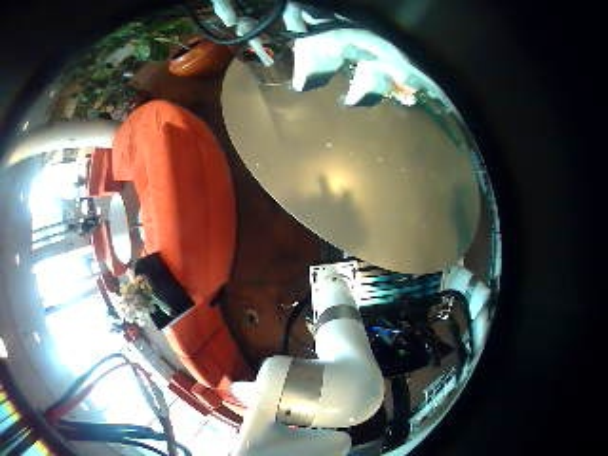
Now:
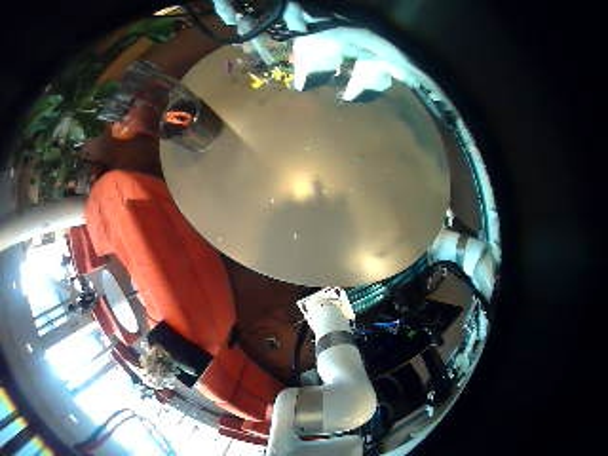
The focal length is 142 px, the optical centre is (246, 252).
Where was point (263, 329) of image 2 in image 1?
[248, 301]
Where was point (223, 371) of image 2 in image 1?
[196, 325]
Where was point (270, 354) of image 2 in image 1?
[246, 328]
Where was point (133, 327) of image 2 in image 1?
[126, 259]
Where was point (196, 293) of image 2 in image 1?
[201, 236]
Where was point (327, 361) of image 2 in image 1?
[331, 335]
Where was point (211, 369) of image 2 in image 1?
[186, 318]
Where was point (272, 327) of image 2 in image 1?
[258, 302]
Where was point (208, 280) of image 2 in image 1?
[216, 229]
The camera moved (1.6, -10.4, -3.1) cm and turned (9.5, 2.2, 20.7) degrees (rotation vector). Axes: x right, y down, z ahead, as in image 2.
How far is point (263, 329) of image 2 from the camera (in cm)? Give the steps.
Same point in image 1: (248, 301)
Lens distortion: small
Corrected for the turn = (248, 301) rotated by (-9.5, -2.2, -20.7) degrees = (265, 325)
Disparity in y = 325 − 329 = -4 px, too small to triangulate
Estimated depth ≈ 126.0 cm
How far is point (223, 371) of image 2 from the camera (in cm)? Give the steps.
Same point in image 1: (196, 325)
Lens distortion: too large to triangulate
Estimated depth ≈ 100.3 cm
